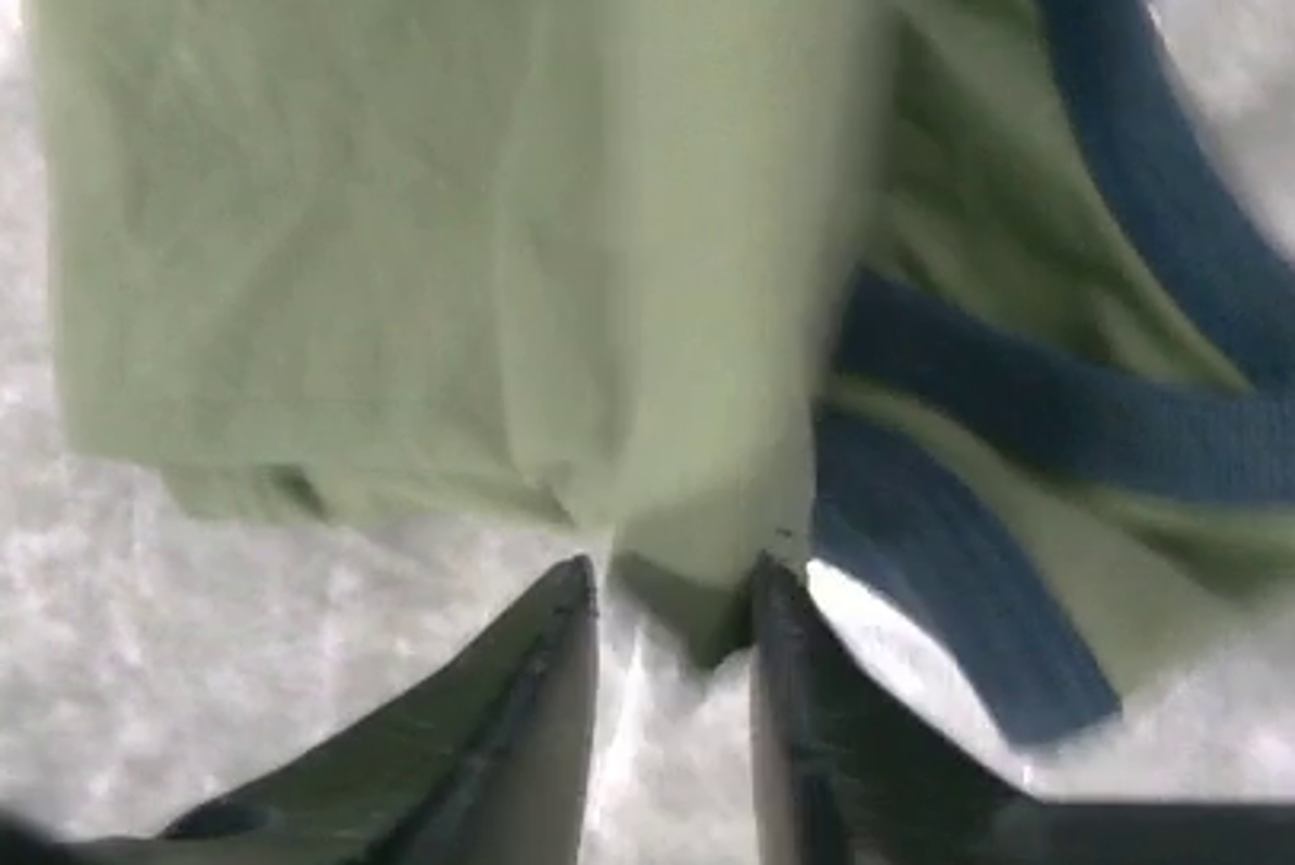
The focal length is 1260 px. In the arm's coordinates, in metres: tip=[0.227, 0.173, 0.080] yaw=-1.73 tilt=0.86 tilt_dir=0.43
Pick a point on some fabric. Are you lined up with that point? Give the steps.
Fabric: pixel (508, 39)
Spot straight below the gripper: (681, 590)
Offset right in the picture ≈ -0.074 m
Offset up in the picture ≈ 0.073 m
Picture right, in the arm's axes = (cos(yaw), sin(yaw)) = (cos(-1.73), sin(-1.73)) = (-0.159, -0.987)
Picture up, in the arm's axes = (-sin(yaw), cos(yaw)) = (0.987, -0.159)
Move = offset right × picture right + offset up × picture up = -0.074 × (-0.159, -0.987) + 0.073 × (0.987, -0.159) = (0.084, 0.061) m
Goal = tip + move = (0.227, 0.173) + (0.084, 0.061) = (0.311, 0.234) m
Distance to move = √(0.084² + 0.061²) = 0.104 m
Lined up (within 0.02 m)? 0.104 ≥ 0.02, so no
